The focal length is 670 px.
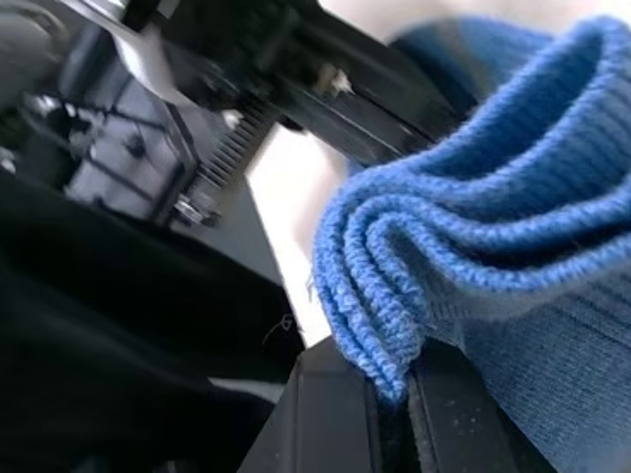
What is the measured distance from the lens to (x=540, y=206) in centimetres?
8.1

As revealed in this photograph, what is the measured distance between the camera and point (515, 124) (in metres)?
0.085

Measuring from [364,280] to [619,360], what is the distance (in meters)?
0.051

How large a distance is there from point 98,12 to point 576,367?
128mm

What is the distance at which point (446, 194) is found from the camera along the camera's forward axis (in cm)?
8.2

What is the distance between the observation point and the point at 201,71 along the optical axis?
19.5 cm

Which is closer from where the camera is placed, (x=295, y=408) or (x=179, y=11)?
(x=295, y=408)

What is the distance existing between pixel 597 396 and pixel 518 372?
0.059 ft

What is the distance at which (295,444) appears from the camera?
0.065 metres

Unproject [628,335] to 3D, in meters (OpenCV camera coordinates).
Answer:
(0.047, 0.015, 0.100)

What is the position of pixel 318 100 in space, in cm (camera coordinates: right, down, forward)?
(0.1, -3.8, 19.0)

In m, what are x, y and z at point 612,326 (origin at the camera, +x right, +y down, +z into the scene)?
(0.044, 0.013, 0.098)

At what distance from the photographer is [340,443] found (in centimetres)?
6.5

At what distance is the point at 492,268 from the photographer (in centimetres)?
7.8

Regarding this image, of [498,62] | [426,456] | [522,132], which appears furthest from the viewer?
[498,62]

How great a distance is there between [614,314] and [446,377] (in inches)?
1.47

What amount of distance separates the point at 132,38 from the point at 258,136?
51 millimetres

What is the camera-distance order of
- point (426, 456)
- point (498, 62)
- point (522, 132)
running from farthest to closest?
point (498, 62)
point (522, 132)
point (426, 456)

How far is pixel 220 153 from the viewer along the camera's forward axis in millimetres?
224

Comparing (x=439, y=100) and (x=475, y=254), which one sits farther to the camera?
(x=439, y=100)

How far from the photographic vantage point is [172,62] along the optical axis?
198mm

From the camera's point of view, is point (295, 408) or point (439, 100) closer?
point (295, 408)

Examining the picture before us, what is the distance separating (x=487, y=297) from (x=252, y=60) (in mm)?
128
